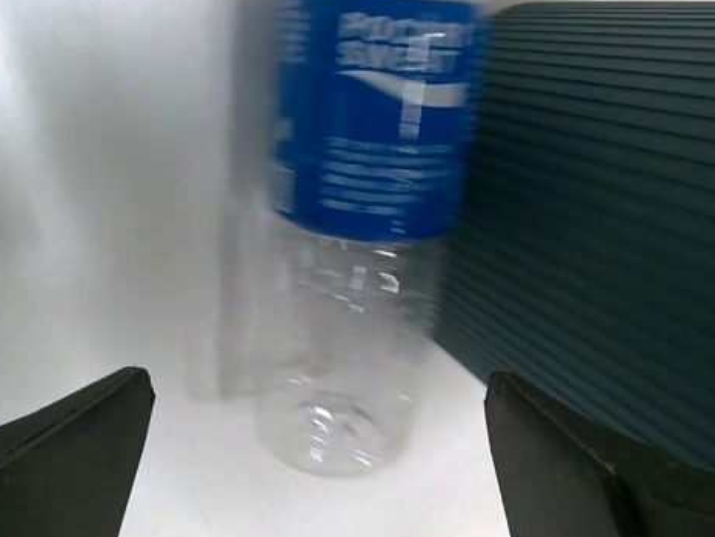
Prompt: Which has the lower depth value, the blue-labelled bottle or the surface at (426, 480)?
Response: Closer: the blue-labelled bottle

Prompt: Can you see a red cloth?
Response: No.

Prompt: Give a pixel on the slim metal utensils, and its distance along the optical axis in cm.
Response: This photo doesn't show any slim metal utensils.

